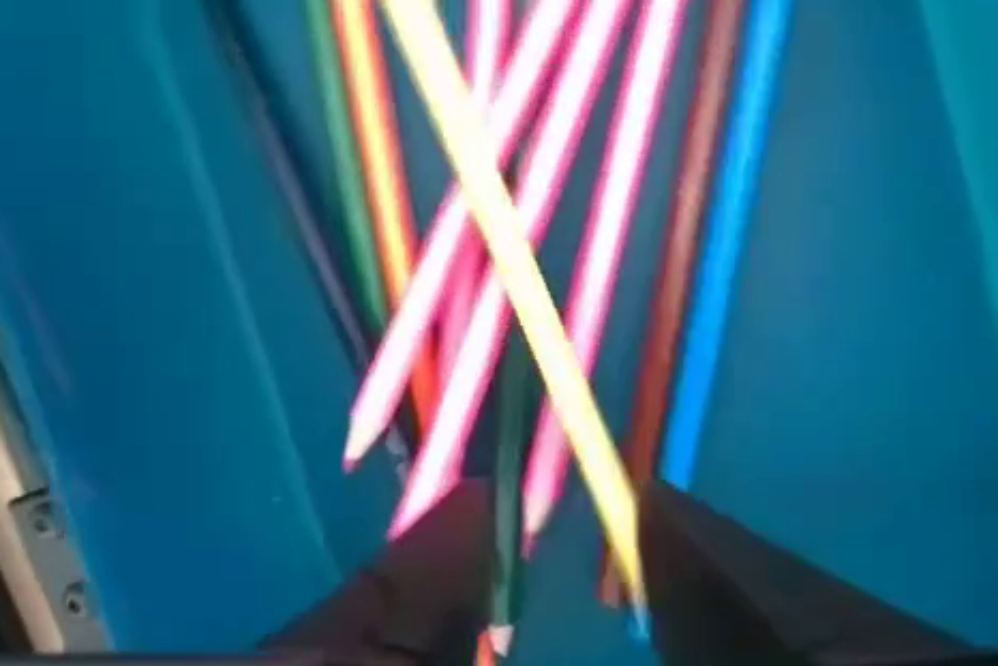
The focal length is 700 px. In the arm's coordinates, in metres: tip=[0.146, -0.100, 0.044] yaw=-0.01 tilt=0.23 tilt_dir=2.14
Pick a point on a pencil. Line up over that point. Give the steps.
Pencil: at (677, 448)
Spot straight below the gripper: (572, 439)
Error right in the picture: about 0.024 m
Error up in the picture: about -0.003 m
Picture right, in the arm's axes = (cos(yaw), sin(yaw)) = (cos(-0.01), sin(-0.01)) = (1.000, -0.010)
Picture up, in the arm's axes = (-sin(yaw), cos(yaw)) = (0.010, 1.000)
Move = error right * picture right + error up * picture up = 0.024 * (1.000, -0.010) + (-0.003) * (0.010, 1.000) = (0.024, -0.003) m
New position = tip + move = (0.146, -0.100) + (0.024, -0.003) = (0.170, -0.103) m
Length of the move = sqrt(0.024^2 + (-0.003)^2) = 0.024 m
Lined up before moving (within 0.02 m)? 0.024 >= 0.02, so no
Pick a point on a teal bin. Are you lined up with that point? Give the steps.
Teal bin: at (939, 448)
Spot straight below the gripper: (572, 439)
Error right in the picture: about 0.082 m
Error up in the picture: about -0.002 m
Picture right, in the arm's axes = (cos(yaw), sin(yaw)) = (cos(-0.01), sin(-0.01)) = (1.000, -0.010)
Picture up, in the arm's axes = (-sin(yaw), cos(yaw)) = (0.010, 1.000)
Move = error right * picture right + error up * picture up = 0.082 * (1.000, -0.010) + (-0.002) * (0.010, 1.000) = (0.082, -0.003) m
New position = tip + move = (0.146, -0.100) + (0.082, -0.003) = (0.228, -0.103) m
Length of the move = sqrt(0.082^2 + (-0.003)^2) = 0.082 m
Lined up (within 0.02 m)? 0.082 >= 0.02, so no
